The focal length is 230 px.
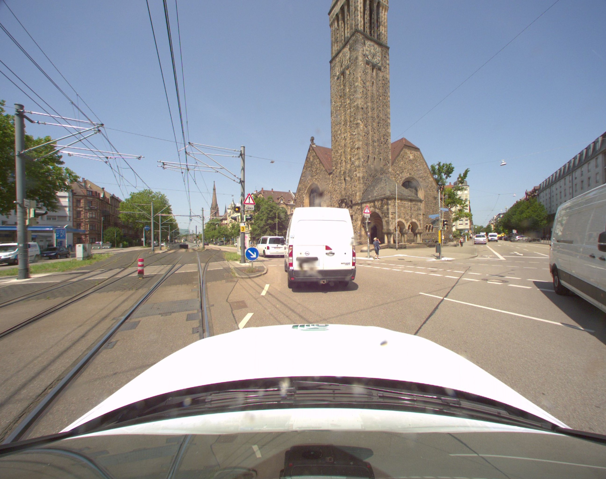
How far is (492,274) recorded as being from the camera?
31.7ft

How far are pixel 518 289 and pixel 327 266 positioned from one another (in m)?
5.82

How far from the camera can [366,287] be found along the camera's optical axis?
7.14 metres

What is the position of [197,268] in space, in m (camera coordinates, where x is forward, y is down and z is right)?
(12.70, 1.66, -6.15)

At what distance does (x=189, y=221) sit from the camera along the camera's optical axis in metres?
43.4

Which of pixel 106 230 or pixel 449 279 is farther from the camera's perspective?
pixel 106 230

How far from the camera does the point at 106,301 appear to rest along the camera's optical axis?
229 inches

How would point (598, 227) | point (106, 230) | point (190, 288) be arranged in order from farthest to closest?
point (106, 230), point (190, 288), point (598, 227)

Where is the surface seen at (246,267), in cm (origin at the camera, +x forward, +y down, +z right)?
(1190, 154, -321)

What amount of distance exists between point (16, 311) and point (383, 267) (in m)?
13.3

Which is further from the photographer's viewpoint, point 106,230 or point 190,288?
point 106,230

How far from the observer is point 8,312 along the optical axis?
5036 mm

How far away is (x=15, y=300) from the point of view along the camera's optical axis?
6.17 meters

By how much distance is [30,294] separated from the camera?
22.4 ft

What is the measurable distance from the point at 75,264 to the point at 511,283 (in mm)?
22661

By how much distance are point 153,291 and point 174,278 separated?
227 cm

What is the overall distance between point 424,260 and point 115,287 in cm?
1874

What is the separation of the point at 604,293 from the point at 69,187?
4702 centimetres

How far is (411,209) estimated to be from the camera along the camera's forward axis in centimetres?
3128

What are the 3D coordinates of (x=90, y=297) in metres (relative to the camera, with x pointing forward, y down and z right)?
(6.32, 1.62, -6.05)

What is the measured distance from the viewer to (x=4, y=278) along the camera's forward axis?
1015 cm

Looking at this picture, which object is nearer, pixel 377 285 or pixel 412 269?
pixel 377 285

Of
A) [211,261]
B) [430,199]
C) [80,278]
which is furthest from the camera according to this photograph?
[430,199]
